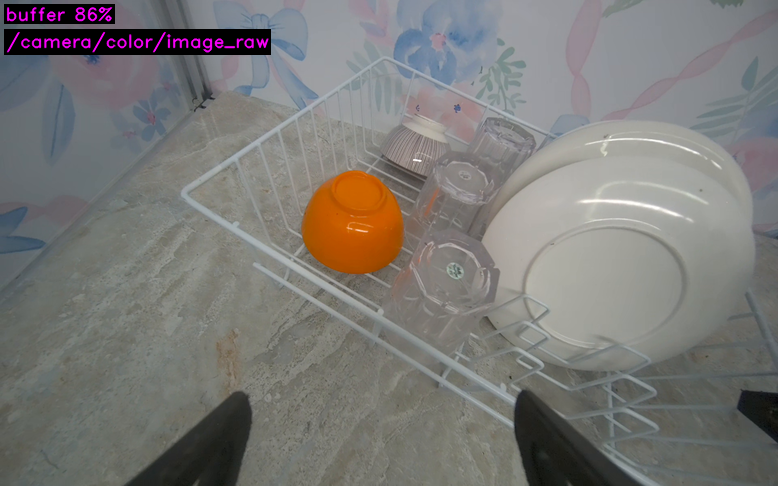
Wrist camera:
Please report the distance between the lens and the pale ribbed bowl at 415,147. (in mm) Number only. 360
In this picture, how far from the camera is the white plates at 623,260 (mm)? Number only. 215
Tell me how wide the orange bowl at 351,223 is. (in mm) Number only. 107
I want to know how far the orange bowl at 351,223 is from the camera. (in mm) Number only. 264
